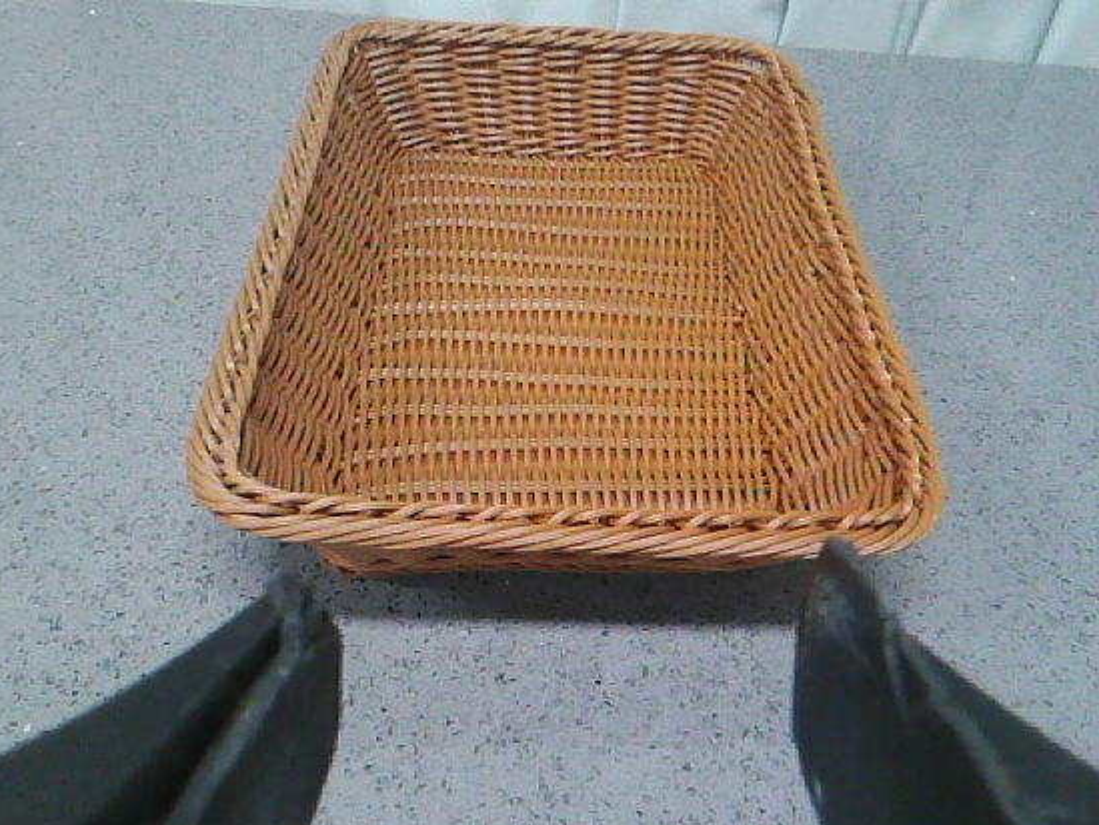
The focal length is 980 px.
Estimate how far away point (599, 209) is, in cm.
51.5
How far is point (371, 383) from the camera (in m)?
0.41
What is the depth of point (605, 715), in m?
0.33
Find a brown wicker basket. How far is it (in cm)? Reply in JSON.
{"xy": [559, 319], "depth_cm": 44.9}
